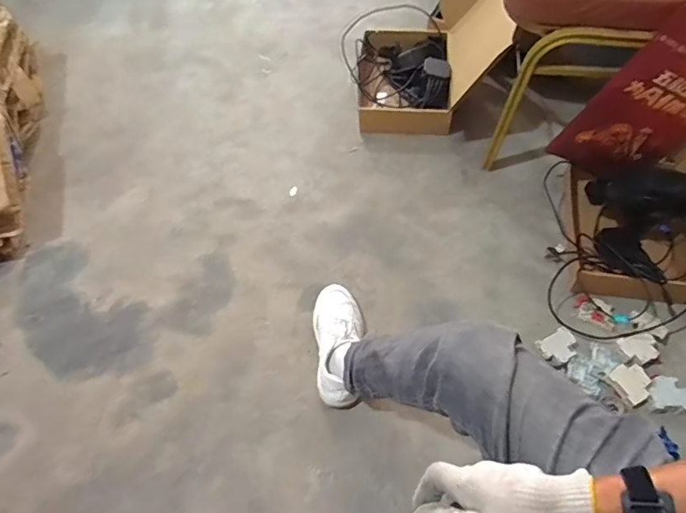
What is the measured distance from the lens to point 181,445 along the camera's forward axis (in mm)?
962

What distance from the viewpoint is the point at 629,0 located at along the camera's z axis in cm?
92.7

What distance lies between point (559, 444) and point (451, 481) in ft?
0.490

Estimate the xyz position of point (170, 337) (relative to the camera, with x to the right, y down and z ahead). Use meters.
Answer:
(-0.370, 0.178, 1.094)

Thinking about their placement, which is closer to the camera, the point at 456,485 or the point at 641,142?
the point at 456,485

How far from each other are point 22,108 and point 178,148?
1.467ft

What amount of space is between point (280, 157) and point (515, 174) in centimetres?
62.5

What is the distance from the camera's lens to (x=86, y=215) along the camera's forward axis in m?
1.278

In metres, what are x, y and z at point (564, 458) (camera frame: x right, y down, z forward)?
(0.235, 0.214, 0.496)

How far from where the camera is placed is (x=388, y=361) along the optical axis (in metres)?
0.779

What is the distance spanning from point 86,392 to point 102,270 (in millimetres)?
297

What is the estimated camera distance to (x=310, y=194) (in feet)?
4.225

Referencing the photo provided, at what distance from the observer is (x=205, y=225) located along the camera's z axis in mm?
1242

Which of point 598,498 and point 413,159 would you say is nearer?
point 598,498

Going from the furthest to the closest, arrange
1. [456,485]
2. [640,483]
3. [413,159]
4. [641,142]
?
[413,159] → [641,142] → [456,485] → [640,483]

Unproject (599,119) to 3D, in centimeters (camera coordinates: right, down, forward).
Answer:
(57.1, -30.3, 106.7)

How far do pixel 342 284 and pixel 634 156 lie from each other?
0.742 metres

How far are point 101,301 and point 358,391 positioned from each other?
0.635 m

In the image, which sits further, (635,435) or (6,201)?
(6,201)

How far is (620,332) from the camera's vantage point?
1010mm

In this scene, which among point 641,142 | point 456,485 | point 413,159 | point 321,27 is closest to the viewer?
point 456,485

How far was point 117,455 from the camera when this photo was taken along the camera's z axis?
0.944m

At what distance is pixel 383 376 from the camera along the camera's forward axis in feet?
2.590
